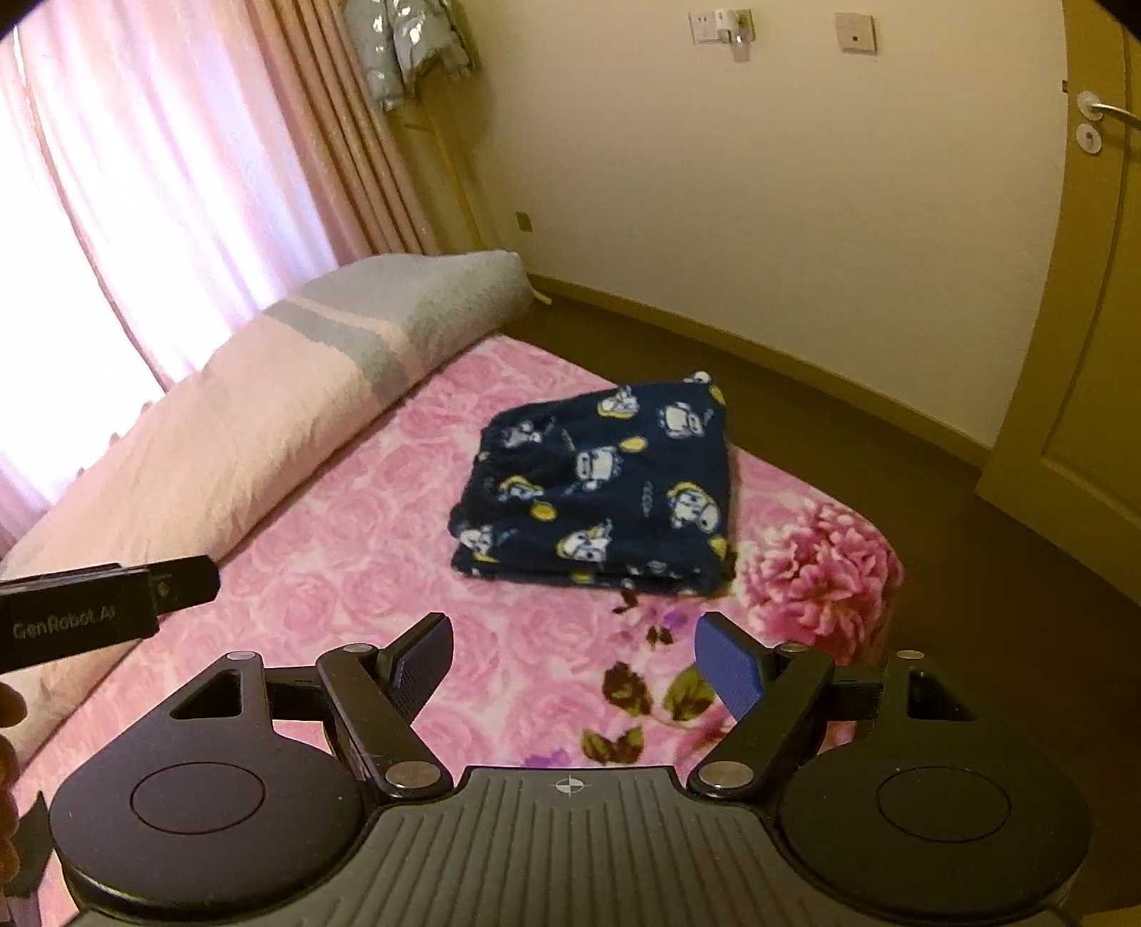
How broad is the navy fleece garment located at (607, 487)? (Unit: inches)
12.5 in
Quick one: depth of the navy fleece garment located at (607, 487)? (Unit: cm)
60.5 cm
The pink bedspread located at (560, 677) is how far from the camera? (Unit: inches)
20.3 in
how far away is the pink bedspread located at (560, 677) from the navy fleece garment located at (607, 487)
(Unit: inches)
8.6 in
